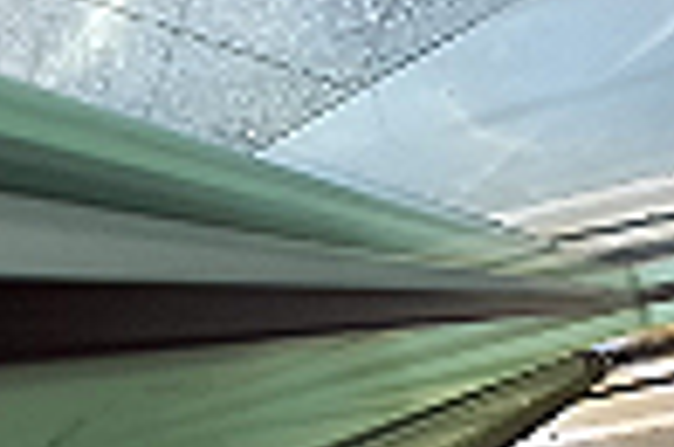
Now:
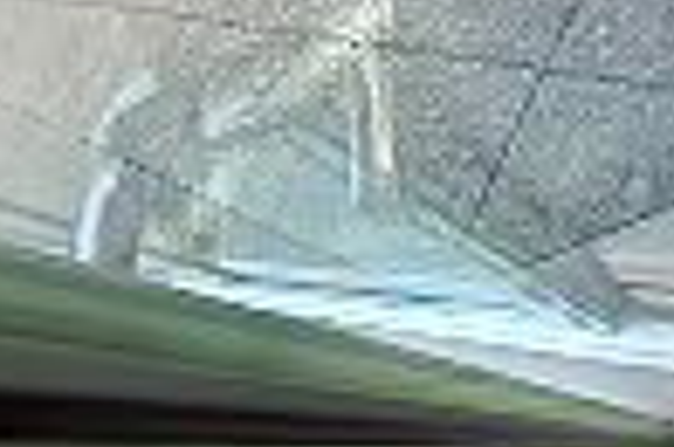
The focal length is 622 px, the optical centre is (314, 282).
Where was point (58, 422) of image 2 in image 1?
moved
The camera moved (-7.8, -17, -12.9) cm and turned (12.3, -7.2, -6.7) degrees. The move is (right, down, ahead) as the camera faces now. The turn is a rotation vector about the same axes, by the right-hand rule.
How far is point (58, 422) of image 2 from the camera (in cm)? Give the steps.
In image 1: it moved, so can't triangulate
Depth by eye: about 15.6 cm
